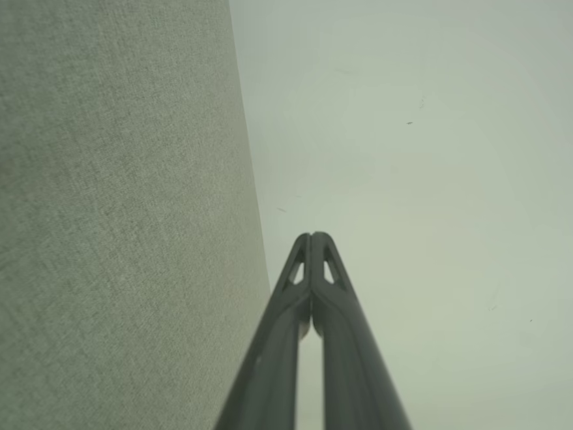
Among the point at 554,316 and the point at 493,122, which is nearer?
the point at 493,122

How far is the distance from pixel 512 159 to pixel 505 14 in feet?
0.672

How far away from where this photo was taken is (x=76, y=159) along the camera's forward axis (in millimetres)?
166

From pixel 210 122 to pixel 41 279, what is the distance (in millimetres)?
236

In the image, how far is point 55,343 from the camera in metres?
0.151

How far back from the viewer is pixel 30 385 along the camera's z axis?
138mm

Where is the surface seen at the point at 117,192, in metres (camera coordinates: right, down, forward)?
(-0.099, -0.013, 0.193)

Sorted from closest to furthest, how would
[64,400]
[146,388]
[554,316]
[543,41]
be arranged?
1. [64,400]
2. [146,388]
3. [543,41]
4. [554,316]

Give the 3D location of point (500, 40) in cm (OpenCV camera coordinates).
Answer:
(30.0, -24.5, 42.4)

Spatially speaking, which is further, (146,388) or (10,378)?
(146,388)

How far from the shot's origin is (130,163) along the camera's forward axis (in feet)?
0.676

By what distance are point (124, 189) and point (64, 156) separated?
0.141ft

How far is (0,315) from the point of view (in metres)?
0.128

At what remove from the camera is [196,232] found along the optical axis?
29.4 centimetres

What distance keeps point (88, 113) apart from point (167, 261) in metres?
0.113

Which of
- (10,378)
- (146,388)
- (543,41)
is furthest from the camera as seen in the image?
(543,41)

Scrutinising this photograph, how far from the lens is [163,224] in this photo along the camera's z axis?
0.789 ft

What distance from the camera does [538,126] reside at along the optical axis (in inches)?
17.81

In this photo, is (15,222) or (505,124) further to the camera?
(505,124)

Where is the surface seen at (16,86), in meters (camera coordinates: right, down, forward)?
(-0.113, -0.054, 0.138)

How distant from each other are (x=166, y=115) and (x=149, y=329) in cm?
16.0

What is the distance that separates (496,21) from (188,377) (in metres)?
0.571

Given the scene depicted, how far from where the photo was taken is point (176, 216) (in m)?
0.261
